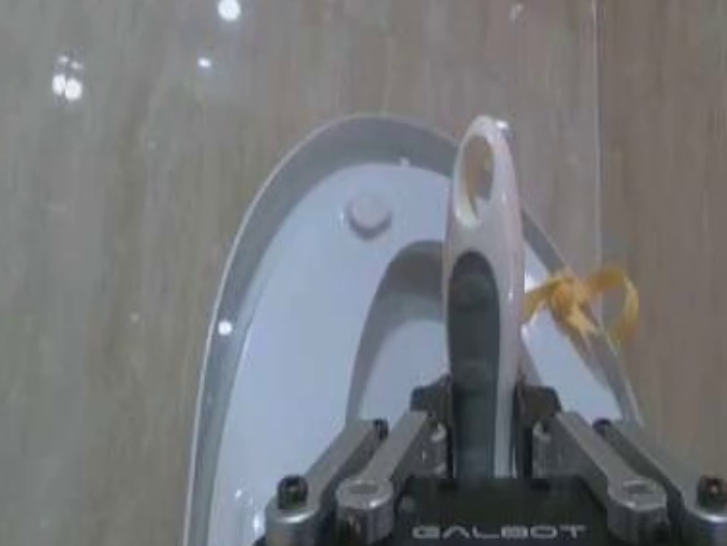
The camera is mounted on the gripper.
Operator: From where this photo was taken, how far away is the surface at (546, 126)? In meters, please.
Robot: 0.996
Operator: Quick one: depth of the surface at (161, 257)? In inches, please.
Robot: 29.1
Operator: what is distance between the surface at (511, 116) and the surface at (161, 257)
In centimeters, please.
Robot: 54.0
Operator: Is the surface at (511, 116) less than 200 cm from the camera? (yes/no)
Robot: yes
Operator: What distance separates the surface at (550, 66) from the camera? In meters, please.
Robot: 1.029
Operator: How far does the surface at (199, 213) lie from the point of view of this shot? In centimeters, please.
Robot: 76.3
